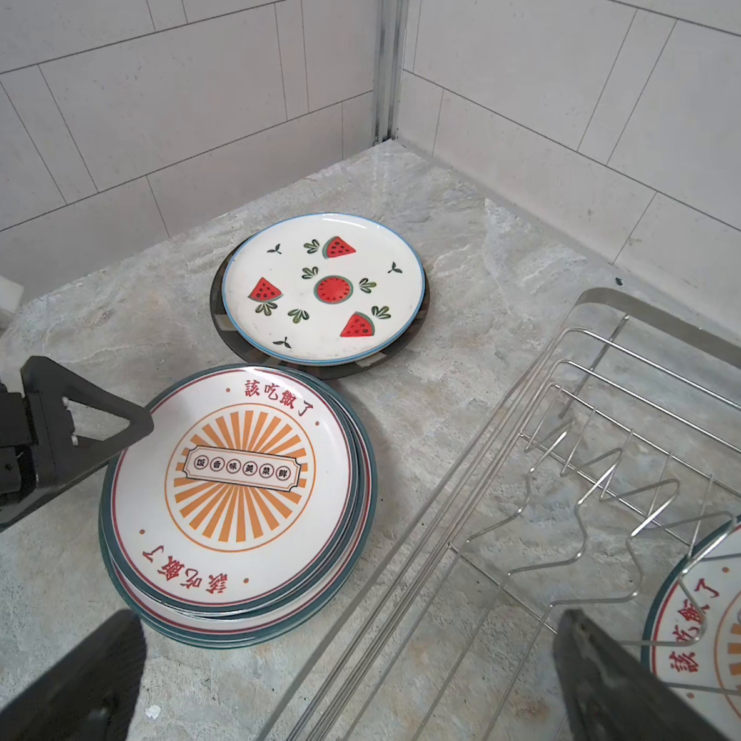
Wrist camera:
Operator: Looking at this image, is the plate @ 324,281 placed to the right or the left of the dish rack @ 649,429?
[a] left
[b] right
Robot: a
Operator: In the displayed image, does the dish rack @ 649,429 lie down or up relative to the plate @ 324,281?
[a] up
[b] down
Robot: b
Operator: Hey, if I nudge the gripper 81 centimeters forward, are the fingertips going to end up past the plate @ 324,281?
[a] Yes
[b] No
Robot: a
